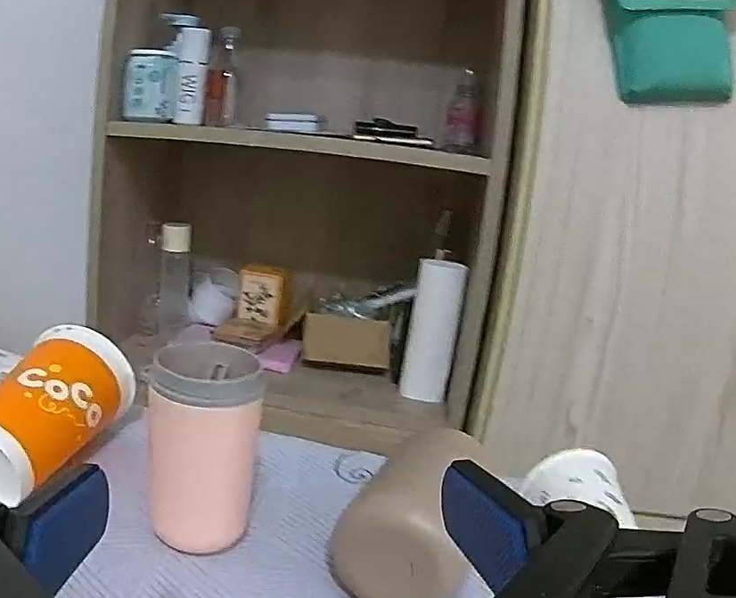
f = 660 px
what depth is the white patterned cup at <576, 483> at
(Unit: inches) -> Approx. 15.2 inches.
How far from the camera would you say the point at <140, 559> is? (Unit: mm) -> Approx. 332 millimetres.
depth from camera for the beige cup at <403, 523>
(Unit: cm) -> Approx. 30.8 centimetres.
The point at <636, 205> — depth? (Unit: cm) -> Approx. 63.4 centimetres.
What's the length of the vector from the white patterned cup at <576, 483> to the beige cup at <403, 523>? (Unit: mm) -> Approx. 138 millimetres.
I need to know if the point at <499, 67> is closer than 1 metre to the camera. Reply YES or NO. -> YES.
